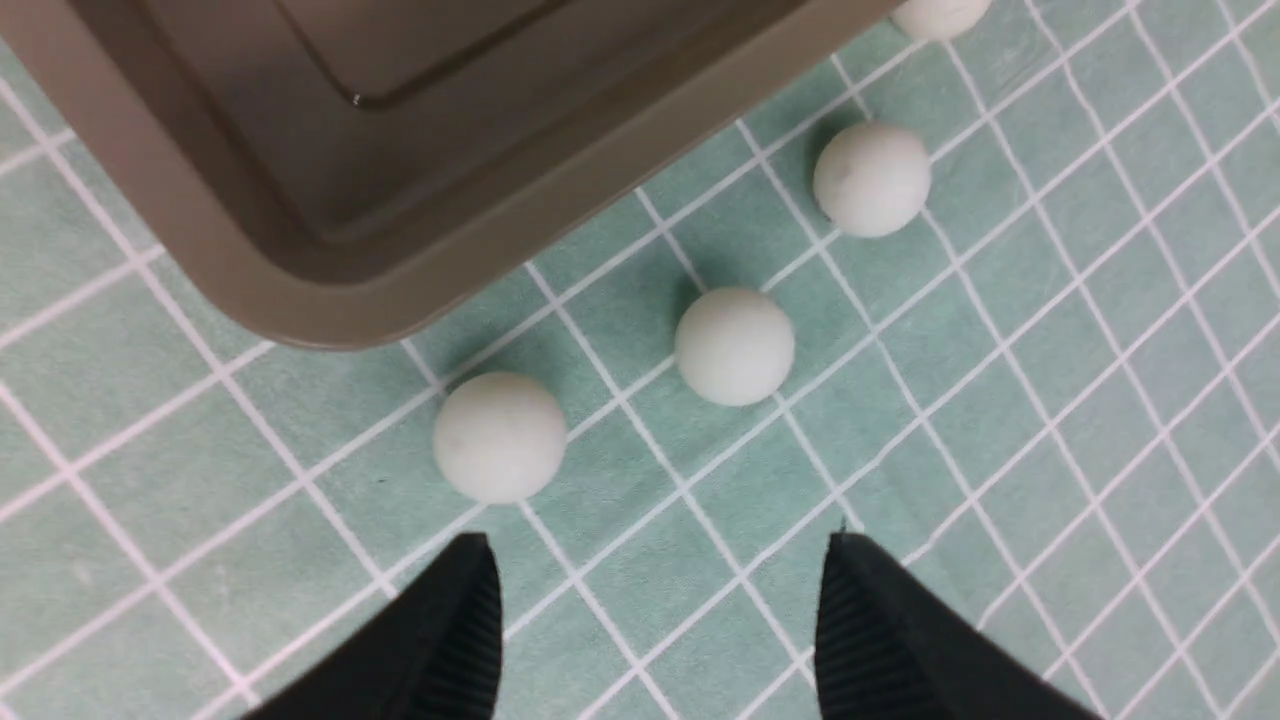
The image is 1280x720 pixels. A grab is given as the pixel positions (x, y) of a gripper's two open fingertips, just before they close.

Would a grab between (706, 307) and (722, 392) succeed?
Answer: No

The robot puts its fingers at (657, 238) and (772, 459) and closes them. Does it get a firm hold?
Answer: Yes

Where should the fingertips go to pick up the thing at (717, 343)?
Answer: [[699, 262], [729, 437]]

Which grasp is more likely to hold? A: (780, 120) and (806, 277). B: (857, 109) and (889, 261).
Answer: B

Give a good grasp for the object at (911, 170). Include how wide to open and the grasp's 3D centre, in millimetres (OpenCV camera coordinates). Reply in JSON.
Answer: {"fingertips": [[817, 110], [880, 267]], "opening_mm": 62, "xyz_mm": [76, -67, 334]}

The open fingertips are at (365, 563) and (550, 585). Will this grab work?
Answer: No

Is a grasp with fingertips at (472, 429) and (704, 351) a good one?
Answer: No

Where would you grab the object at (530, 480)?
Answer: [[480, 536], [503, 341]]

